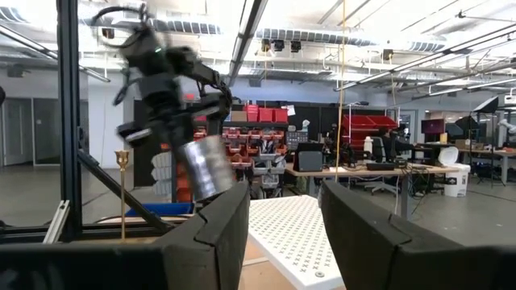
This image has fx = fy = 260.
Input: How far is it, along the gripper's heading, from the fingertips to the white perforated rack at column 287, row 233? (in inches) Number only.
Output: 8.6
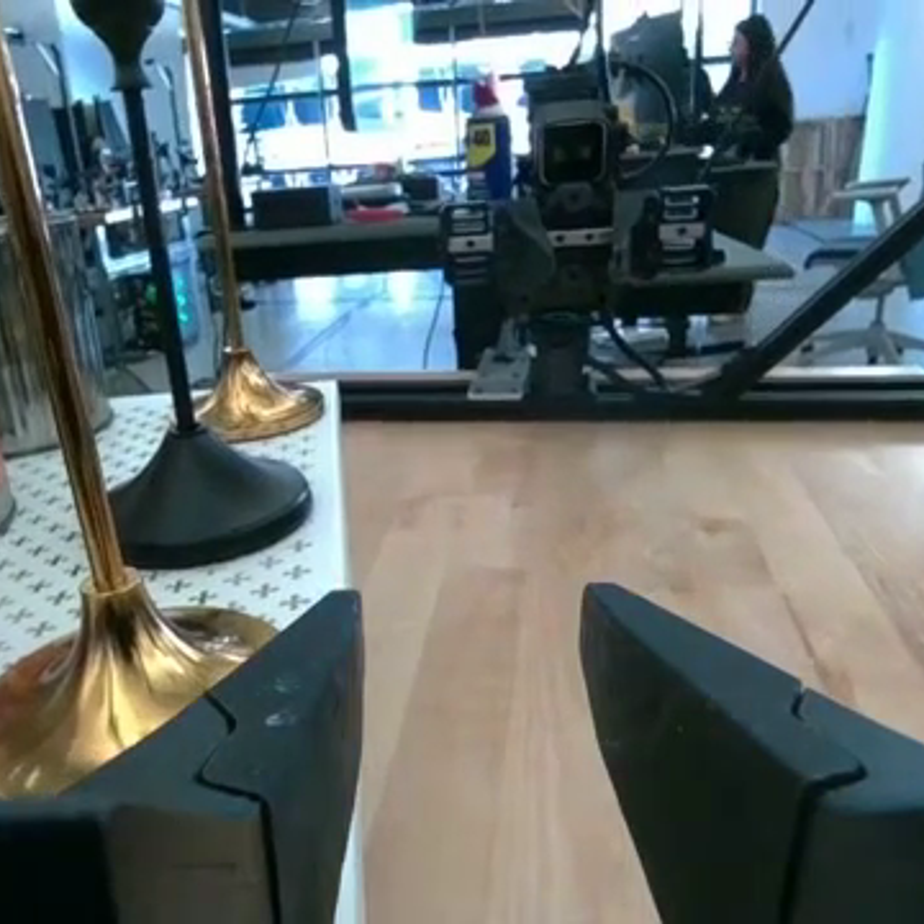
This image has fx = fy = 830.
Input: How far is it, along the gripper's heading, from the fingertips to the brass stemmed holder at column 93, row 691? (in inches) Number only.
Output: 1.2
